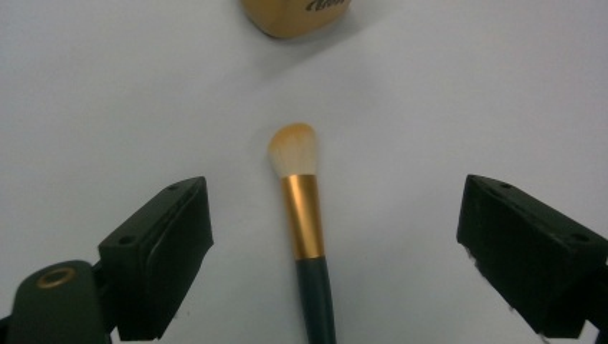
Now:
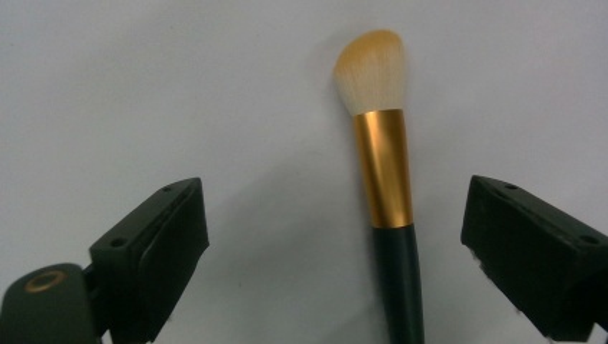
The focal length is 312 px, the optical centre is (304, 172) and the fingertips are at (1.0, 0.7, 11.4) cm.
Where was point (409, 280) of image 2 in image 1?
[323, 300]
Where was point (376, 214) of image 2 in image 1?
[298, 249]
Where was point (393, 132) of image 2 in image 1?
[309, 190]
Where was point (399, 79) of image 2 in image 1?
[312, 155]
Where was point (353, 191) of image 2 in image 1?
[281, 235]
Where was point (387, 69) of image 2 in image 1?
[303, 147]
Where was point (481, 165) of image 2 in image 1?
[374, 214]
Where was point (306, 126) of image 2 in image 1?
[247, 186]
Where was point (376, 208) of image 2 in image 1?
[298, 244]
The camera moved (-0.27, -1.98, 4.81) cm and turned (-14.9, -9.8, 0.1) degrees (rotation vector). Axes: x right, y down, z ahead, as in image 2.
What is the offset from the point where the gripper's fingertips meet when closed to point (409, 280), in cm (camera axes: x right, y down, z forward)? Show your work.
In image 1: (323, 300)
Lens distortion: small
Without the rotation = (323, 300) rotated by (14.9, 9.8, -0.1) degrees = (375, 214)
Parallax in y = 214 − 280 = -66 px
Pixels from centre = 214 − 172 = 42 px
Depth = (focal length × move down − pixels from centre × move ahead) ÷ parallax = (312 × (-1.98) − 42 × 4.81) ÷ (-66) = (-617.76 − 202.02) ÷ (-66) = -819.78 ÷ (-66) = 12.4 cm
Right of the camera = (x − centre x) × depth ÷ focal length = (409 − 304) × 12.4 ÷ 312 = 4.2 cm
Down from the camera = (y − centre y) × depth ÷ focal length = (280 − 172) × 12.4 ÷ 312 = 4.3 cm
Offset = (right, down, depth) − fingertips = (4.2, 4.3, 12.4) − (1.0, 0.7, 11.4) = (3.2, 3.6, 1.0) cm
If I closed now, would that point be between the fingertips? no
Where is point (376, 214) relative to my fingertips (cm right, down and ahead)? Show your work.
In image 1: (298, 249)
Lens distortion: small
Without the rotation = (298, 249) rotated by (14.9, 9.8, -0.1) degrees = (351, 167)
Parallax in y = 167 − 214 = -47 px
Pixels from centre = 167 − 172 = -5 px
Depth = (focal length × move down − pixels from centre × move ahead) ÷ parallax = (312 × (-1.98) − (-5) × 4.81) ÷ (-47) = (-617.76 − (-24.05)) ÷ (-47) = -593.71 ÷ (-47) = 12.6 cm
Right of the camera = (x − centre x) × depth ÷ focal length = (376 − 304) × 12.6 ÷ 312 = 2.9 cm
Down from the camera = (y − centre y) × depth ÷ focal length = (214 − 172) × 12.6 ÷ 312 = 1.7 cm
Offset = (right, down, depth) − fingertips = (2.9, 1.7, 12.6) − (1.0, 0.7, 11.4) = (1.9, 1.0, 1.2) cm
If I closed now, would that point be between the fingertips? maybe
